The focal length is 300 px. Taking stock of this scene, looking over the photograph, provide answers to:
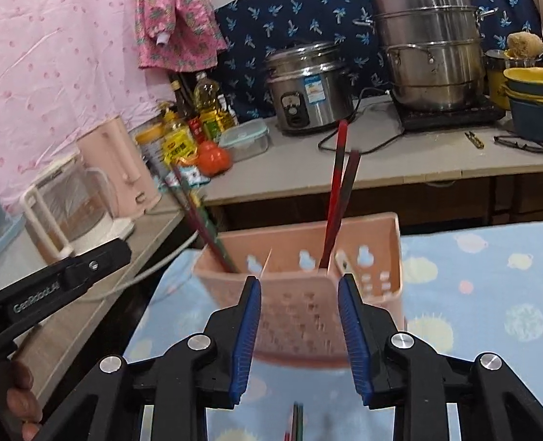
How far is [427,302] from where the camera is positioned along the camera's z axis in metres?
0.313

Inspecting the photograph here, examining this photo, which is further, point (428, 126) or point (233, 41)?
point (233, 41)

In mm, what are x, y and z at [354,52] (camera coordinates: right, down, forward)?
(285, -599, 919)

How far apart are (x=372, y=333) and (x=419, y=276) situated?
1.029 feet

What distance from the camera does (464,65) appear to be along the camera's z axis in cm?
52.3

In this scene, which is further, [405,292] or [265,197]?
[265,197]

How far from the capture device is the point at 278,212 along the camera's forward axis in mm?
809

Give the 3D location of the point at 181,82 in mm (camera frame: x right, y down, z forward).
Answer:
(-358, -529, 1039)

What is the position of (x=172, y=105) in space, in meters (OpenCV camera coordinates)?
(-0.386, -0.434, 1.045)

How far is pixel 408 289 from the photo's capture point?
1.118ft

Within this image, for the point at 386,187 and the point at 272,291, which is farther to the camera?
the point at 386,187

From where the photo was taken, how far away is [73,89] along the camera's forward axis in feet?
2.352

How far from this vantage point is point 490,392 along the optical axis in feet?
0.162

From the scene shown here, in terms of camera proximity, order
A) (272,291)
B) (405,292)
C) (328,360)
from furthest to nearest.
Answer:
(405,292)
(328,360)
(272,291)

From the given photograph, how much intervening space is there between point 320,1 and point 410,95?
516 mm

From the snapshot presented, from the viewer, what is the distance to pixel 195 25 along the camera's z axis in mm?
903

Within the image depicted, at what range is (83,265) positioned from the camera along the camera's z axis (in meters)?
0.138

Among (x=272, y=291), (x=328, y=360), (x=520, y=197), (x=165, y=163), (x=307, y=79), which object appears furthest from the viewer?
(x=165, y=163)

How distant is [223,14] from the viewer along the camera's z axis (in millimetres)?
953

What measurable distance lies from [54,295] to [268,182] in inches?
23.21

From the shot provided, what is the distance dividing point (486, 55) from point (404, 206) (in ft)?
1.827

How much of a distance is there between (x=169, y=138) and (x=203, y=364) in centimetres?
90.3

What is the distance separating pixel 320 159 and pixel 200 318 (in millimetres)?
451
